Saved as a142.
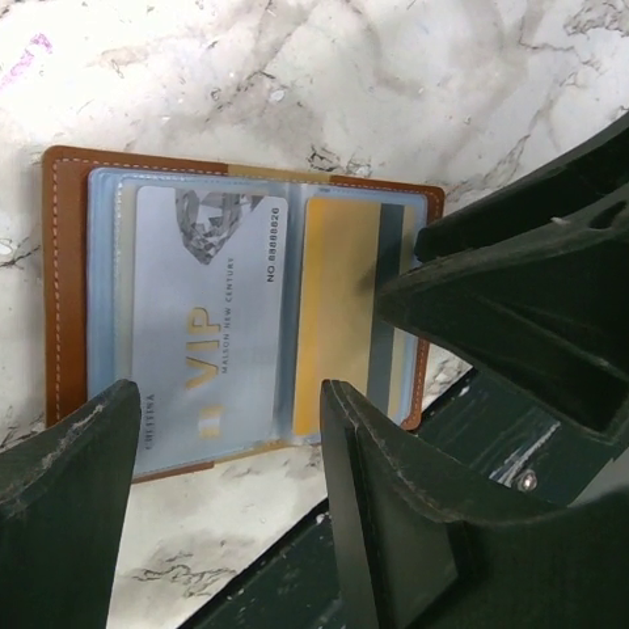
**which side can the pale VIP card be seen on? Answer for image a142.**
left

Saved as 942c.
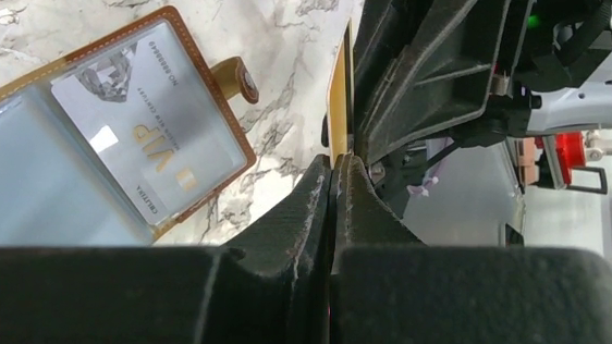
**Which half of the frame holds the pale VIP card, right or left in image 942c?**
left

